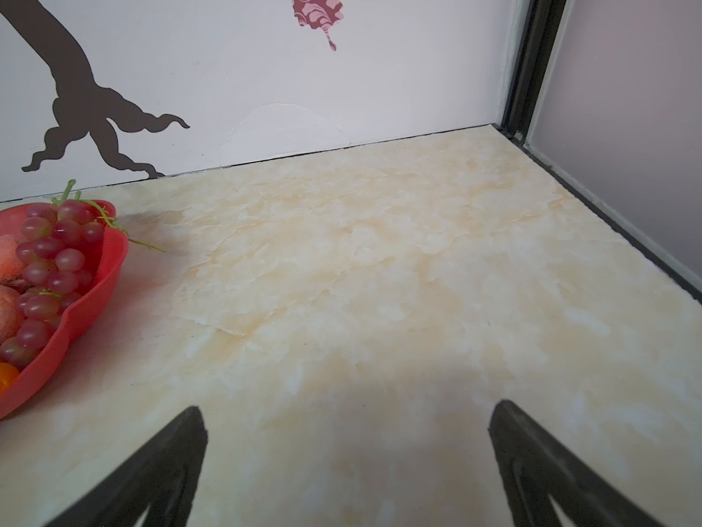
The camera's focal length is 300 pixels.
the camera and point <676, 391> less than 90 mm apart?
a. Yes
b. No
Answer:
b. No
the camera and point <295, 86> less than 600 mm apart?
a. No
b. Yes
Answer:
b. Yes
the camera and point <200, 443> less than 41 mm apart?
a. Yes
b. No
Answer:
b. No
